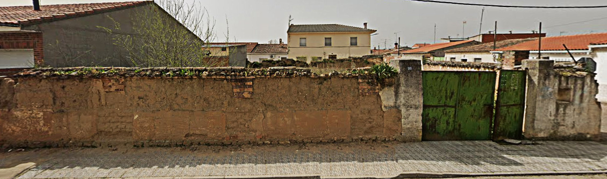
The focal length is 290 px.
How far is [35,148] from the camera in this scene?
19.5 ft

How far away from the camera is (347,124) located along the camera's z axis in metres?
6.18

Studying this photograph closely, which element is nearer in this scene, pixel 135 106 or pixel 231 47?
pixel 135 106

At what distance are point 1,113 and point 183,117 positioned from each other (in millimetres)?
3611

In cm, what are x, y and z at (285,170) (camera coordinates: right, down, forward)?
(-30, 138, 502)

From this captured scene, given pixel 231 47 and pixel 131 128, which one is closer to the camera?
pixel 131 128

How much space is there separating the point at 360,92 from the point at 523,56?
472 cm

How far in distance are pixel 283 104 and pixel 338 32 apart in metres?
31.2

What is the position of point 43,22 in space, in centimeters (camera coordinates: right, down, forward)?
(-744, -192, 843)

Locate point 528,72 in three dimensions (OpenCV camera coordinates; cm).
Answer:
(491, -37, 642)

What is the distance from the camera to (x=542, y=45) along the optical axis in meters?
20.1

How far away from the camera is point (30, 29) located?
8102 mm

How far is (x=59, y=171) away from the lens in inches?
195

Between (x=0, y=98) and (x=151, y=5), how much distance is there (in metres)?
7.20

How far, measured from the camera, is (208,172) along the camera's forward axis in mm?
4945

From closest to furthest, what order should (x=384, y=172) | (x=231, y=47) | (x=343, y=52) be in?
(x=384, y=172)
(x=231, y=47)
(x=343, y=52)

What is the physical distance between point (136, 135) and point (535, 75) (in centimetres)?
849

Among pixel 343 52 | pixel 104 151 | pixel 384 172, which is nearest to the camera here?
pixel 384 172

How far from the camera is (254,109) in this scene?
6047 mm

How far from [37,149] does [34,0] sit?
7341 millimetres

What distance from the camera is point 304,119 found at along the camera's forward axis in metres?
6.11

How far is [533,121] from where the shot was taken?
21.2 feet

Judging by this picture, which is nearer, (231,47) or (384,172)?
(384,172)
